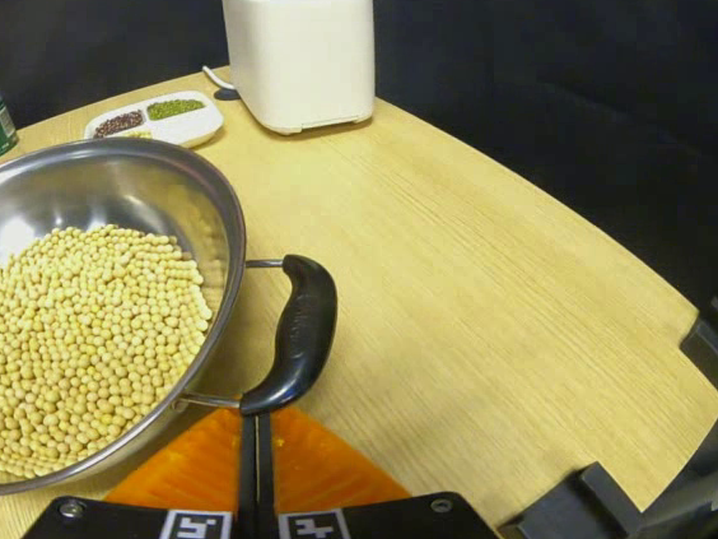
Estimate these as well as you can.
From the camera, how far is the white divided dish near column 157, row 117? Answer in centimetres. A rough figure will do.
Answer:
approximately 37 cm
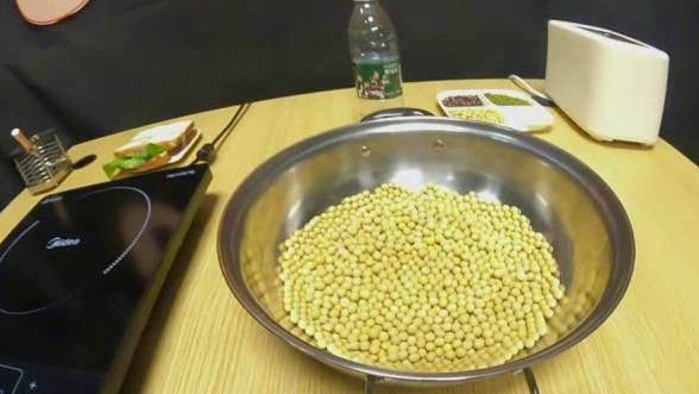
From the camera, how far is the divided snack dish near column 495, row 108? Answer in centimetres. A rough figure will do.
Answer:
approximately 49 cm
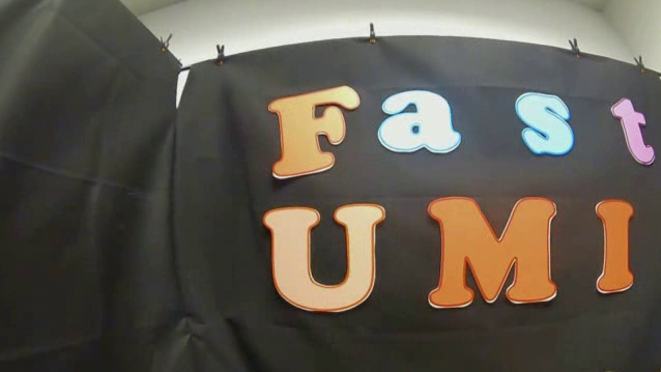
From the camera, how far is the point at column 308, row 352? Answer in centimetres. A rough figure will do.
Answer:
approximately 71 cm
